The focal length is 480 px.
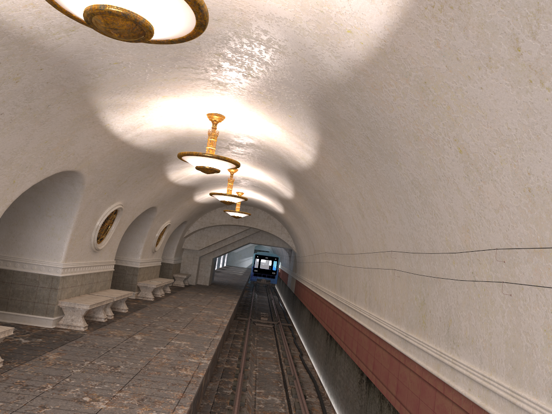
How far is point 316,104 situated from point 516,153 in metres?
2.89

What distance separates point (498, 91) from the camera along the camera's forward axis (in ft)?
8.91

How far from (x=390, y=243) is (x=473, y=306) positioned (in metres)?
2.27

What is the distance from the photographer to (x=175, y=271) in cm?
2194

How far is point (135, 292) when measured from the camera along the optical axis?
15013 mm

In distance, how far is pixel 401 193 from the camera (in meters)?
5.10

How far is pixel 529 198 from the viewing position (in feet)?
9.49

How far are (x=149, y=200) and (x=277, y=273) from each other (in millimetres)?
26403

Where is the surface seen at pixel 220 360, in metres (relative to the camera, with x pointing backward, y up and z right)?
(-12.67, -4.08, -1.48)

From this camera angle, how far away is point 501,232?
3.33m

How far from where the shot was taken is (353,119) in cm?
500

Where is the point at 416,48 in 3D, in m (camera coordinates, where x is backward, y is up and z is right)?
(-3.14, 1.04, 0.93)

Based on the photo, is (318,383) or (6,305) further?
(318,383)

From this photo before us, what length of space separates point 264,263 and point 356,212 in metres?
31.4

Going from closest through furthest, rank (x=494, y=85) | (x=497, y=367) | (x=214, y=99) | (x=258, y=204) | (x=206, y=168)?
(x=494, y=85) < (x=497, y=367) < (x=214, y=99) < (x=206, y=168) < (x=258, y=204)

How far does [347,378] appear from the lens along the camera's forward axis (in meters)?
9.07

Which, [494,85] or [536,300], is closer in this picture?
[494,85]

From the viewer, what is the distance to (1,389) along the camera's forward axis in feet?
17.8

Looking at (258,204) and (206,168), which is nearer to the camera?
(206,168)

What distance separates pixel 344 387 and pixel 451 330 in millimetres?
5344

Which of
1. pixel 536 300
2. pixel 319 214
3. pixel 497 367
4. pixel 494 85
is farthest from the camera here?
pixel 319 214

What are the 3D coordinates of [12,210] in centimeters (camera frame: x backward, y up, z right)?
(-910, -7, -502)

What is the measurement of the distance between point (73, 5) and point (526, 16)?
2.39m
